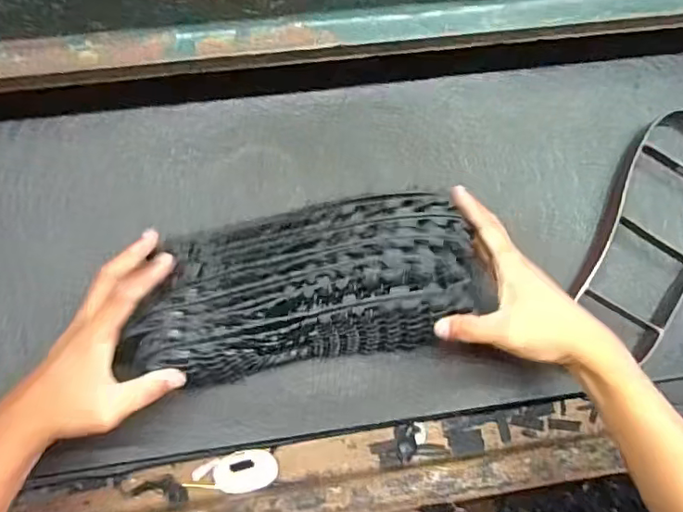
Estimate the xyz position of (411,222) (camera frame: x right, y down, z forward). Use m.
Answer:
(0.059, -0.028, 0.456)

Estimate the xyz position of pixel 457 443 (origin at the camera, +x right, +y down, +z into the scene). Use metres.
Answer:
(0.124, 0.200, 0.590)

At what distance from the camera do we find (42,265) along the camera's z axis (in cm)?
54.7

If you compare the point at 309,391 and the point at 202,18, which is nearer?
the point at 202,18

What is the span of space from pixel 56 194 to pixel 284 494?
36.9 centimetres

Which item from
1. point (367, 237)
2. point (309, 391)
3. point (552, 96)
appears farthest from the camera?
point (552, 96)

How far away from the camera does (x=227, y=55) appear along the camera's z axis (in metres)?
0.493

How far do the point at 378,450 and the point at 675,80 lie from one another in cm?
51.3

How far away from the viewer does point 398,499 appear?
0.542m

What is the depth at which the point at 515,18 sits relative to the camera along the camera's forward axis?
19.44 inches

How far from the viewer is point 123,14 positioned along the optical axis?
458 millimetres

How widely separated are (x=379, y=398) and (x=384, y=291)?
15.2 cm

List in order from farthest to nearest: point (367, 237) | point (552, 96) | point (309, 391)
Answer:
point (552, 96) > point (309, 391) > point (367, 237)

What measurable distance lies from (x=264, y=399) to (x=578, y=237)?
358 mm

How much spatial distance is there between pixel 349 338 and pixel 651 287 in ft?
1.056

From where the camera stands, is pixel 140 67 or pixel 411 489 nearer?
pixel 140 67

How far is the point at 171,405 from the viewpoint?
0.539 metres

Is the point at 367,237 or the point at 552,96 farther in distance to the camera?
the point at 552,96

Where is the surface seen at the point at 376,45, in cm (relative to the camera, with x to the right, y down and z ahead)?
(3.2, -19.0, 49.9)

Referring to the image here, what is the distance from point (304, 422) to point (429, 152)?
30.0 centimetres

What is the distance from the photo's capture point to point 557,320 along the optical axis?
0.438 metres

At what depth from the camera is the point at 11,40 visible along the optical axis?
463mm

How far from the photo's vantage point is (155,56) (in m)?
0.484
